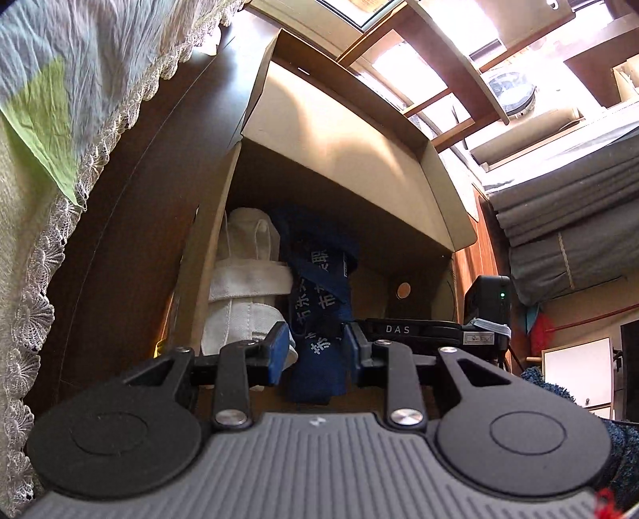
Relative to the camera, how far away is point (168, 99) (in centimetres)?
45.4

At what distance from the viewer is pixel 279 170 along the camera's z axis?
23.4 cm

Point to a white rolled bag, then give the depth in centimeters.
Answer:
(244, 288), 22.3 centimeters

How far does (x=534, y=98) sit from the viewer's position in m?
1.281

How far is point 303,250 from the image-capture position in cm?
29.6

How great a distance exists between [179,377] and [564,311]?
2.282 metres

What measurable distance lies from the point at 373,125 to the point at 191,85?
1.301 ft

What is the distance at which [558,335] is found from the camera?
4.987ft

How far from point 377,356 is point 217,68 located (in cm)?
71.3

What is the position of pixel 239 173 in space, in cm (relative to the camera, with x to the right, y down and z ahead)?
(-6.8, -7.4, 23.2)

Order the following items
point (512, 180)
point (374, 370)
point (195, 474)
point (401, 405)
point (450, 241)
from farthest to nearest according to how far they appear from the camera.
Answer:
point (512, 180) → point (450, 241) → point (374, 370) → point (401, 405) → point (195, 474)

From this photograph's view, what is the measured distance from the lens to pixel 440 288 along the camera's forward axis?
364mm

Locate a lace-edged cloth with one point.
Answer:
(80, 120)

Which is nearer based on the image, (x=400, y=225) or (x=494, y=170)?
(x=400, y=225)

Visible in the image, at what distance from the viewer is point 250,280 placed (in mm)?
228

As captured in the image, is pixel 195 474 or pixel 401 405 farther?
pixel 401 405

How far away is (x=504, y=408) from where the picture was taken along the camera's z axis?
5.7 cm

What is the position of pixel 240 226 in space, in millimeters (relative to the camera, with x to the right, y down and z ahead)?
(-67, -30, 241)

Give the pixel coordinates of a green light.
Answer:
(503, 295)

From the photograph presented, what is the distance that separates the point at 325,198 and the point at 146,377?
22.2cm
